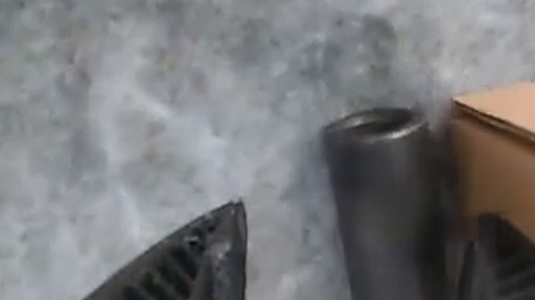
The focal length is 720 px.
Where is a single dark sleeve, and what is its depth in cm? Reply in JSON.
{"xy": [387, 210], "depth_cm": 12.8}
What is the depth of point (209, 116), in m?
0.128
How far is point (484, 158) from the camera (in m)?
0.134
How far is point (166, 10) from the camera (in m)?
0.122
